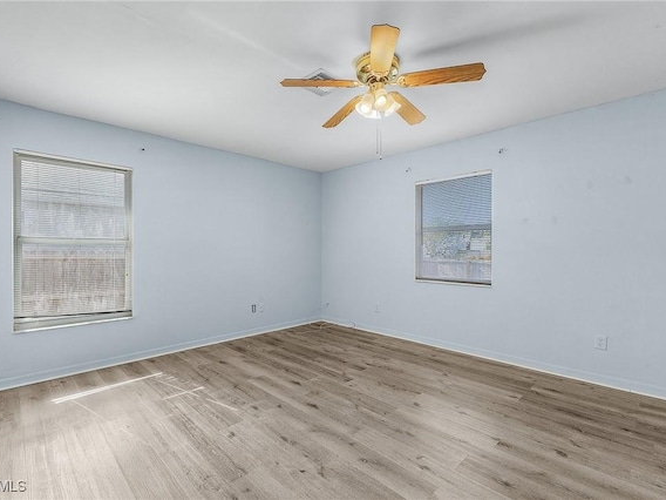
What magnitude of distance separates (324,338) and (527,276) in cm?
257

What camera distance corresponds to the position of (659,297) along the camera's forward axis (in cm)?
284

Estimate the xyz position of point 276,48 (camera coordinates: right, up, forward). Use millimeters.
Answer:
(-373, 1306, 2107)

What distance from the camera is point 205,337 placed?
4.14m

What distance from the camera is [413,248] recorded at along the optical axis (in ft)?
14.6

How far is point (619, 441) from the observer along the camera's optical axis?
7.09ft

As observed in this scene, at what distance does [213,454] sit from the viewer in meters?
1.93

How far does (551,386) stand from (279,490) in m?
2.60

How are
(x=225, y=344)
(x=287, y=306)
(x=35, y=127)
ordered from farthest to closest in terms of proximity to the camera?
(x=287, y=306) > (x=225, y=344) > (x=35, y=127)

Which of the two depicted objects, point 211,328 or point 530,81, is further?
point 211,328

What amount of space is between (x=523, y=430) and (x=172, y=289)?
144 inches

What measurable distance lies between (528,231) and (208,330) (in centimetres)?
392

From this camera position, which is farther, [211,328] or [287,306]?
[287,306]

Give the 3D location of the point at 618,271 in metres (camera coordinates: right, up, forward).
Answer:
(2.53, -0.19, 3.01)

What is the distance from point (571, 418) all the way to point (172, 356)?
12.4ft

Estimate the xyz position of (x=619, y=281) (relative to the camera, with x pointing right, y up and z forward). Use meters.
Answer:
(2.54, -0.28, 3.01)

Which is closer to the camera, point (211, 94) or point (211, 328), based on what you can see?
point (211, 94)

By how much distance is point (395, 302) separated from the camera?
183 inches

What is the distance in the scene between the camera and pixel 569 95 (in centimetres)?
289

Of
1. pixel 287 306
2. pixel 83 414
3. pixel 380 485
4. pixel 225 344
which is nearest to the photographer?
pixel 380 485

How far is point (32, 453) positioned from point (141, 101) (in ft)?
8.89

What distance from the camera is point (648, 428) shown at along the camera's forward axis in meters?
2.32

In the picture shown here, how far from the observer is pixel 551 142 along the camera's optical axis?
132 inches
